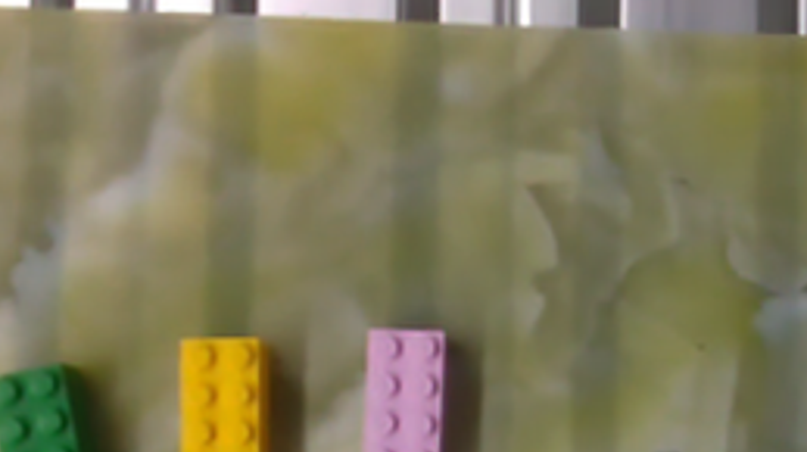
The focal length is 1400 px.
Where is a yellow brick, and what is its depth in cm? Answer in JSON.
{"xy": [222, 363], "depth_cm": 29.1}
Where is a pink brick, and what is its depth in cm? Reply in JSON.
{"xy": [403, 350], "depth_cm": 29.3}
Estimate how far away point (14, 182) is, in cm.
30.2
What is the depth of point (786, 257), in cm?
30.4
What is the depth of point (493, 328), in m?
0.302
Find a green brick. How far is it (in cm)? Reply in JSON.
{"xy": [35, 394], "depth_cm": 28.9}
